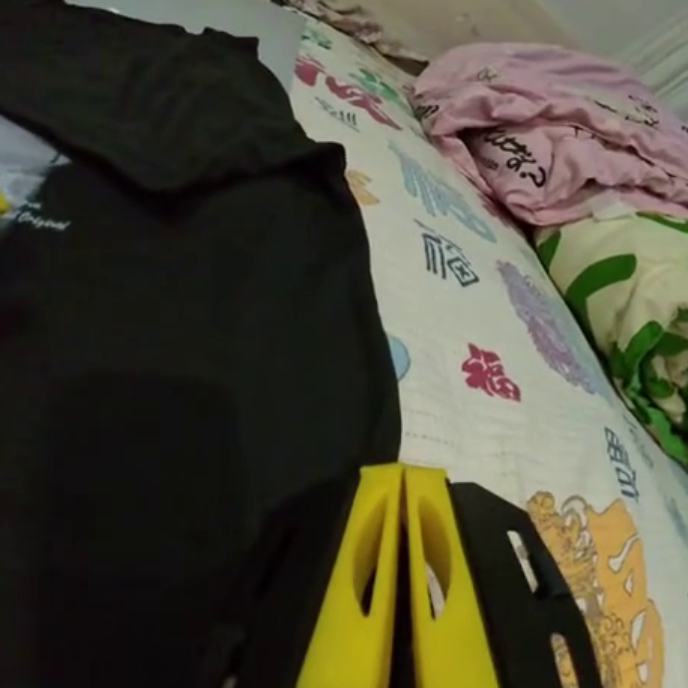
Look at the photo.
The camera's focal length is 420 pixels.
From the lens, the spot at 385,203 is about 15 inches away.
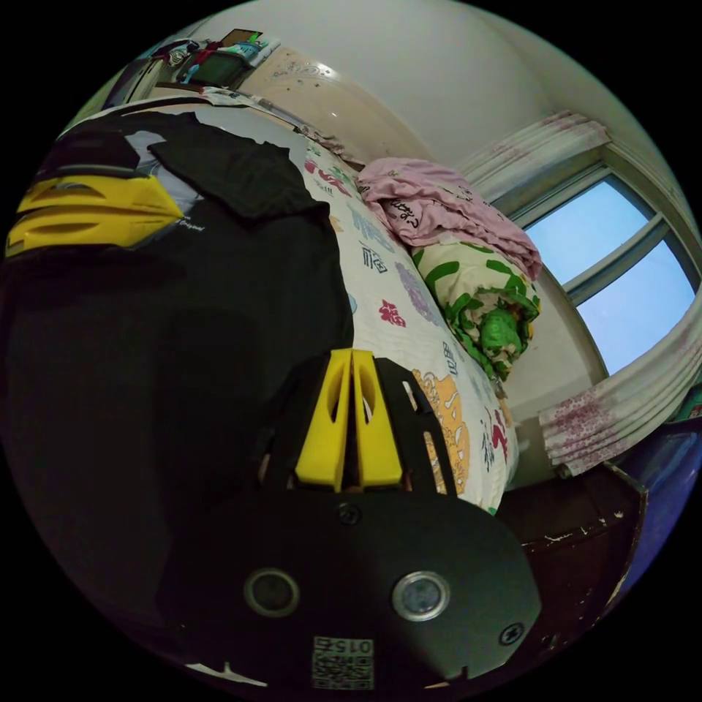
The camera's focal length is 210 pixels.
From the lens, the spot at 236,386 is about 5 inches away.
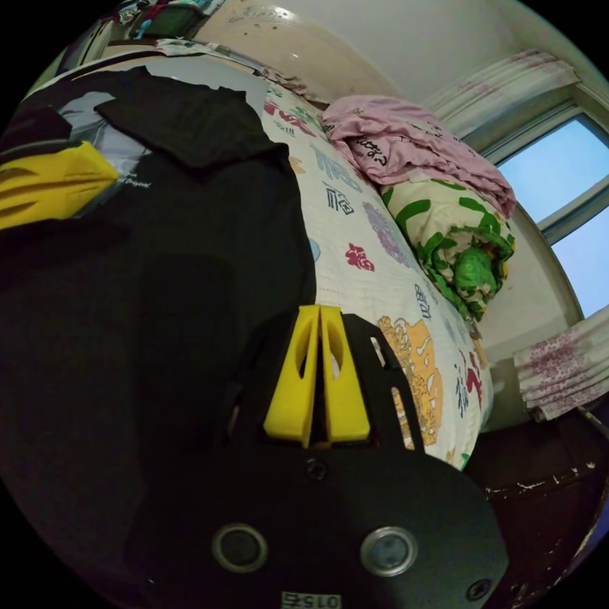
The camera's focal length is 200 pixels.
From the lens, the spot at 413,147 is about 21 inches away.
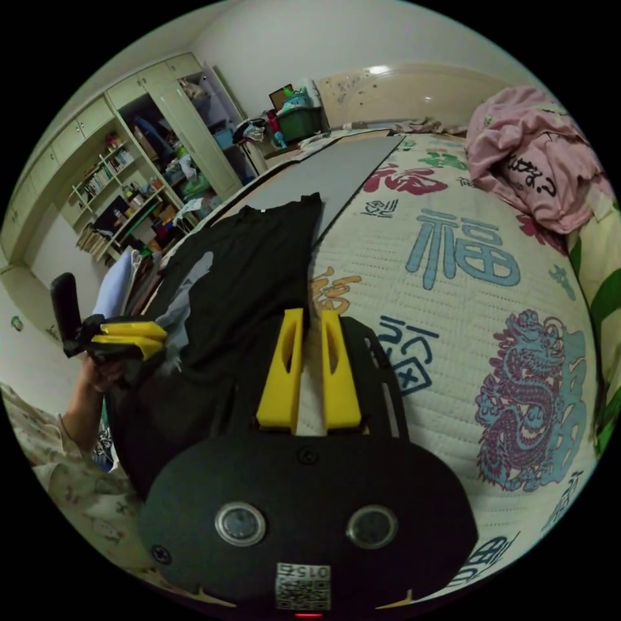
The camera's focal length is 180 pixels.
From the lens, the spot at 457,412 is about 4 inches away.
